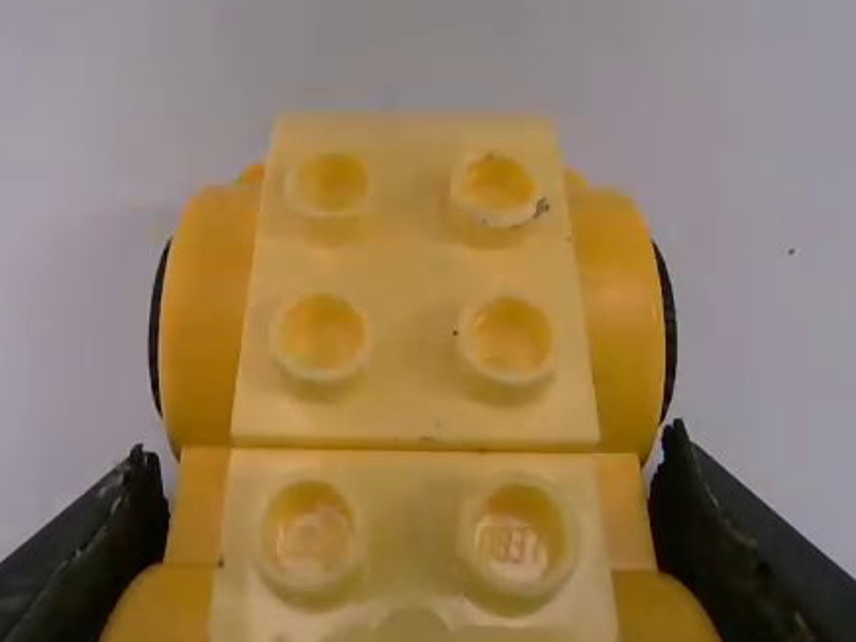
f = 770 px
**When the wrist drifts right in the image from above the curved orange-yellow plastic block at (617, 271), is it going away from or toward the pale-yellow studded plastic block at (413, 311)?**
Away from.

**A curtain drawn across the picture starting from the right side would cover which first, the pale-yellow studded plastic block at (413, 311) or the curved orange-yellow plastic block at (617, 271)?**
The curved orange-yellow plastic block.

